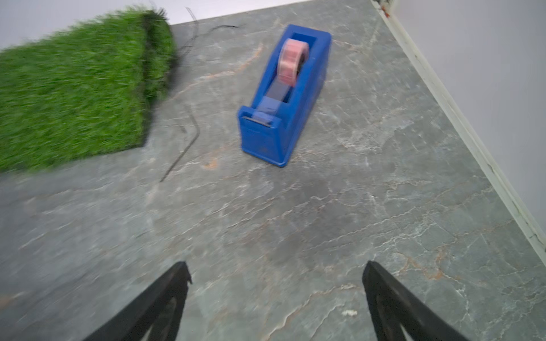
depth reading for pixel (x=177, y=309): 0.09 meters
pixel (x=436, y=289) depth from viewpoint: 0.17 meters
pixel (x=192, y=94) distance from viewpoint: 0.29 meters
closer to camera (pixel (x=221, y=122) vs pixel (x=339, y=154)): pixel (x=339, y=154)
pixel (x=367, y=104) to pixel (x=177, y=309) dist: 0.28 meters
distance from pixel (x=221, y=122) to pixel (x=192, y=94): 0.07 meters
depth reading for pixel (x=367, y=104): 0.26 meters
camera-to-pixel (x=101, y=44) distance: 0.28 meters
